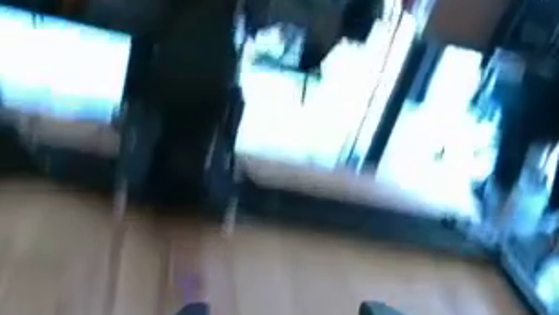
(1) Which is closer to where the photo was taken from, point <454, 101> or point <57, 146>?
a. point <57, 146>
b. point <454, 101>
Solution: a
(2) distance camera point <259, 279>
a. 104.0 cm
b. 52.4 cm
Solution: b
(3) Looking at this photo, what's the depth of point <430, 110>?
a. 368.9 cm
b. 782.5 cm
Solution: a
(4) In this picture, how far from the camera is point <122, 159>?
a. 30.4 cm
b. 59.0 cm
Solution: b
(5) Point <142, 137> nearer to the lens than point <233, 288>?
a. No
b. Yes
Solution: a
